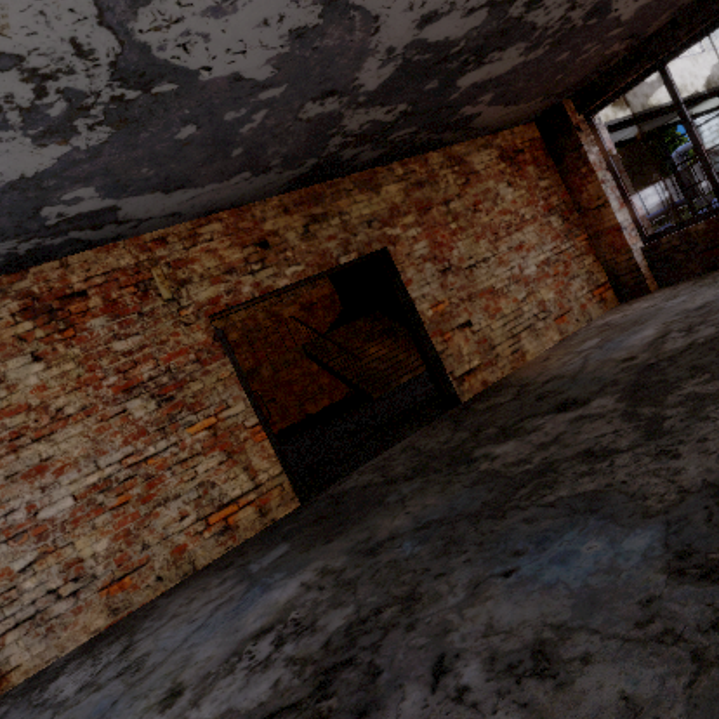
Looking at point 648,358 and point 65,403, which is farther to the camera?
point 65,403

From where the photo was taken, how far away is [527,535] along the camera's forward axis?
2860mm

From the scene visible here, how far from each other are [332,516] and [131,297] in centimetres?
289

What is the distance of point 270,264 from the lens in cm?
626

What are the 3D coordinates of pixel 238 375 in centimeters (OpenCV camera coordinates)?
(-136, 18, 650)

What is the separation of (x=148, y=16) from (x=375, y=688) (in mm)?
3281

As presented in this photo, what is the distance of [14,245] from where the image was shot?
4.71 metres

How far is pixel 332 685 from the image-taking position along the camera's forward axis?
247 cm

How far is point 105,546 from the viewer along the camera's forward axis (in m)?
5.16

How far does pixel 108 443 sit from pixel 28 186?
2.40 meters

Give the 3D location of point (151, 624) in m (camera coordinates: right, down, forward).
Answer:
(-1.60, 2.06, 4.54)

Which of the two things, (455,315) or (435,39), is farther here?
(455,315)

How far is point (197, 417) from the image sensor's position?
223 inches

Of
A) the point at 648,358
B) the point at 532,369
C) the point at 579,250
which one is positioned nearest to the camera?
the point at 648,358

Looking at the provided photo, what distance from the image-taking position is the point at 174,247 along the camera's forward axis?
5858mm

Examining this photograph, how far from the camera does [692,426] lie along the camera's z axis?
3.11 m

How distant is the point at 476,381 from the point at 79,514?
4620 millimetres

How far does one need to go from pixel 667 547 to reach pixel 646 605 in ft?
1.14

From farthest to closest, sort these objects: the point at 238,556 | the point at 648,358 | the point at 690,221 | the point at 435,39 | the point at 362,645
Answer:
the point at 690,221
the point at 238,556
the point at 648,358
the point at 435,39
the point at 362,645

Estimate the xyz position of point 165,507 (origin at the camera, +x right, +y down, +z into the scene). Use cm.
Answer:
(-179, 138, 541)

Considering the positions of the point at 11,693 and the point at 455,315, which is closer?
the point at 11,693

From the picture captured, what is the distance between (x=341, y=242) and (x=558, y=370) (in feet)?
9.70

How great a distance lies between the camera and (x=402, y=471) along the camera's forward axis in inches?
208
